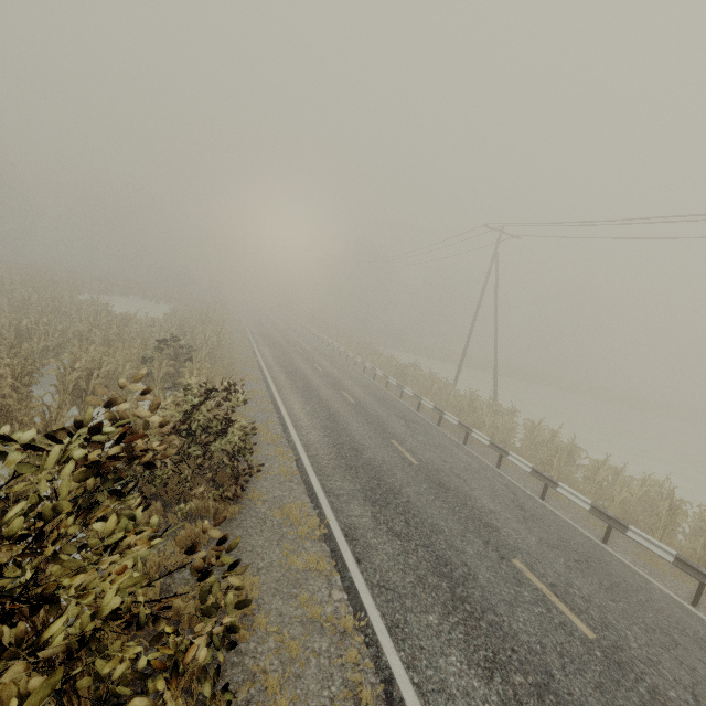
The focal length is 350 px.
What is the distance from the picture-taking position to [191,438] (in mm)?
6938

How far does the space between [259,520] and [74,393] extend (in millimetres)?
6764

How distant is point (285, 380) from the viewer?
1802 cm

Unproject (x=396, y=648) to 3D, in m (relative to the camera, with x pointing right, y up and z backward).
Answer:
(0.62, -4.19, -5.01)

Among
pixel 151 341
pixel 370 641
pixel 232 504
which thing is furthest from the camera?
pixel 151 341

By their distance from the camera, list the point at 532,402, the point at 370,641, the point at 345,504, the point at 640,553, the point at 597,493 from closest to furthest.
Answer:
1. the point at 370,641
2. the point at 345,504
3. the point at 640,553
4. the point at 597,493
5. the point at 532,402

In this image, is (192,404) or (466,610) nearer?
(466,610)

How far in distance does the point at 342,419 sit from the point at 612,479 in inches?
409

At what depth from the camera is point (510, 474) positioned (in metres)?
13.0

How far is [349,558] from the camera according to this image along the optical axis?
6.55m

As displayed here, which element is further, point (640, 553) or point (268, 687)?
point (640, 553)

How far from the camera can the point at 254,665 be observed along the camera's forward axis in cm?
443

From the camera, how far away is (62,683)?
2.48 metres

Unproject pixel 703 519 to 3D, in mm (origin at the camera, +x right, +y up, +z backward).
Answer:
(10883, -5159, -10969)

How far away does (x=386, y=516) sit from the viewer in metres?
8.05

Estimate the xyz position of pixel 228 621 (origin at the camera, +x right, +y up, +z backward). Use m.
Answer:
(-0.97, -2.10, -2.76)

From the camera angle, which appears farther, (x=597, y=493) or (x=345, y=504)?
(x=597, y=493)

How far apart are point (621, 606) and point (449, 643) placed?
13.8 ft
